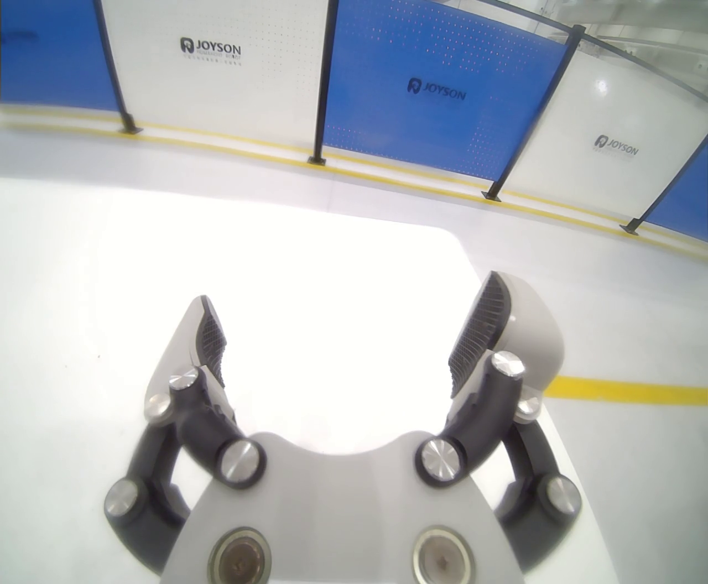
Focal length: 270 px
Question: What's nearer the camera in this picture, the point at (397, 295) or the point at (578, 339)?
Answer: point at (397, 295)

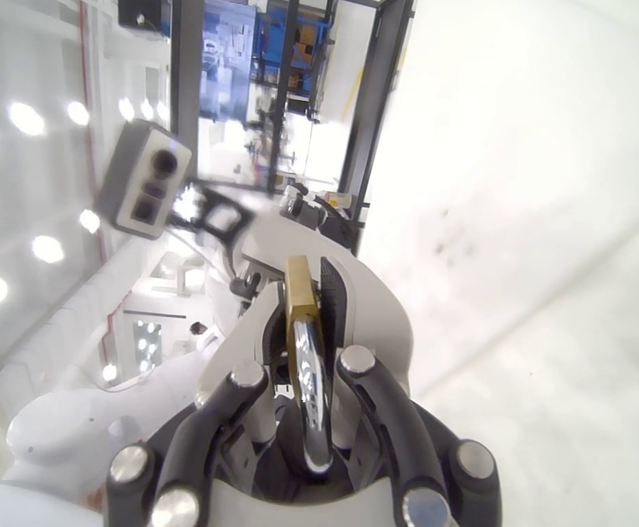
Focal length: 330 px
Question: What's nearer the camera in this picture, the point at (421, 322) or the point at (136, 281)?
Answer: point at (421, 322)

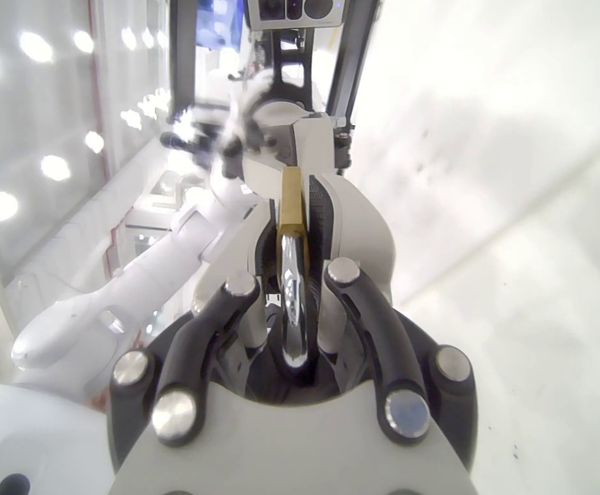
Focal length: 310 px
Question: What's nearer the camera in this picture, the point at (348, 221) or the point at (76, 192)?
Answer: point at (348, 221)

